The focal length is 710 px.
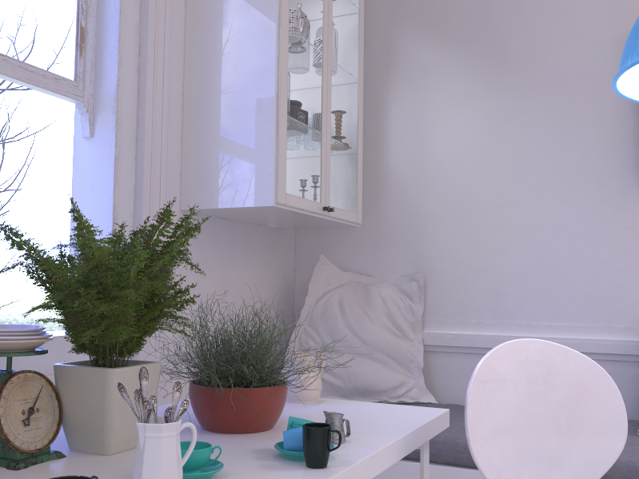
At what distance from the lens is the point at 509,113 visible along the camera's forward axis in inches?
120

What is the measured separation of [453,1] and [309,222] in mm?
1202

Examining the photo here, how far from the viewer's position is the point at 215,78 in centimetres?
255

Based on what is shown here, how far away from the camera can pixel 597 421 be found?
1691 millimetres

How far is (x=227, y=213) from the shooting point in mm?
2683

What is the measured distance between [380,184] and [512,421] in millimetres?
1759

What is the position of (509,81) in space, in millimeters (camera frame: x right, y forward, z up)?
(816, 3055, 679)

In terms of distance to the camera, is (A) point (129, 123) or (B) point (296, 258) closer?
(A) point (129, 123)

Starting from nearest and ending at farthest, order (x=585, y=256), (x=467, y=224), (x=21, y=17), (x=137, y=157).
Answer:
(x=21, y=17), (x=137, y=157), (x=585, y=256), (x=467, y=224)

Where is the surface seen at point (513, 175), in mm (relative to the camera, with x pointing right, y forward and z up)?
(821, 3022, 271)

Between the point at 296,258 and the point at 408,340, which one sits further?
the point at 296,258

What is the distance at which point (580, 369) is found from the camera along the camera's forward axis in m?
1.71

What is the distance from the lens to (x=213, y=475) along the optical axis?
123 centimetres

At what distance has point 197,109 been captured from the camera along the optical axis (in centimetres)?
257

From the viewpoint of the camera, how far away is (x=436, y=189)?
315cm

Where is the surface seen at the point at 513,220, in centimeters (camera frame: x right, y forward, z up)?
(82, 301, 8)

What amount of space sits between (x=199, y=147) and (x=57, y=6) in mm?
647

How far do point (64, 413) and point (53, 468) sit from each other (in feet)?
0.49

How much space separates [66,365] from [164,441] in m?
0.46

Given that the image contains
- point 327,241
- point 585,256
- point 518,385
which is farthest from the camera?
point 327,241

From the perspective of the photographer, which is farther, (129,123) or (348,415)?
(129,123)

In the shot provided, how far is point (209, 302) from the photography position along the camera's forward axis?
8.99 ft

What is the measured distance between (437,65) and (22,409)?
2424 millimetres
